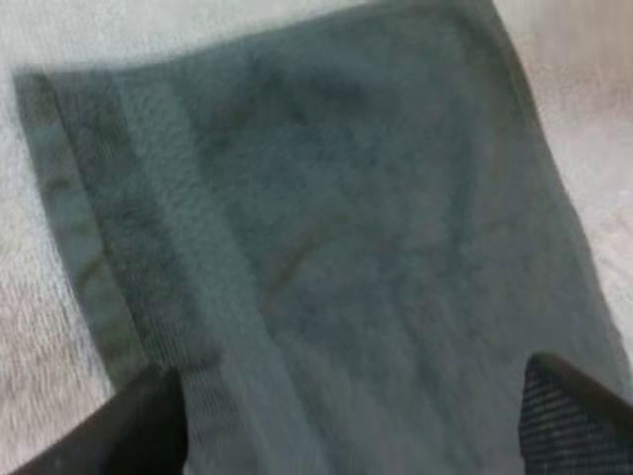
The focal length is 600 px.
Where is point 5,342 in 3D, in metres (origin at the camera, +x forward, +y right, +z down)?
(0.241, -0.129, 0.038)

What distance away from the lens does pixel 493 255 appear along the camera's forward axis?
339mm

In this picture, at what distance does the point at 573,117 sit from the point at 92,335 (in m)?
0.30

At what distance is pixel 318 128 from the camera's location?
30.5cm

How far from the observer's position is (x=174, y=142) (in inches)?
10.86

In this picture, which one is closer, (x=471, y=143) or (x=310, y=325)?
(x=310, y=325)

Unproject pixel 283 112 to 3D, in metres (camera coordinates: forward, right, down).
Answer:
(0.298, -0.023, -0.067)

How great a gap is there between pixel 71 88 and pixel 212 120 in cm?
6.1

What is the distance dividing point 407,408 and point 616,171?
0.21 metres

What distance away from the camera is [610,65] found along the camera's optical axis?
1.298 ft

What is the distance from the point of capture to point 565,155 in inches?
14.56

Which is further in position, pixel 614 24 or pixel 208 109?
pixel 614 24

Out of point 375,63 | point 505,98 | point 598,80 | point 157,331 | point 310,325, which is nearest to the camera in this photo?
point 157,331

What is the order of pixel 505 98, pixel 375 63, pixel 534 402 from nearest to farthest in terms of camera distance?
pixel 534 402 → pixel 375 63 → pixel 505 98

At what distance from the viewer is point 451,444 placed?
315mm

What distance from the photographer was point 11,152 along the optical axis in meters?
0.25

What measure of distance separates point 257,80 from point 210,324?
0.12 meters

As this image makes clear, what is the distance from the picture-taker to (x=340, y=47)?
31.5 cm

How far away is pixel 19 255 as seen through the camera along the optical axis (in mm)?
246

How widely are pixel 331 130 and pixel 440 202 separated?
7.2 centimetres

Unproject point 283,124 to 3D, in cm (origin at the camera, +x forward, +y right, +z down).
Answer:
(29.7, -2.3, -6.1)

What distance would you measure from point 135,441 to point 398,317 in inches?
9.43

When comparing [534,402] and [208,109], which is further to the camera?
[208,109]
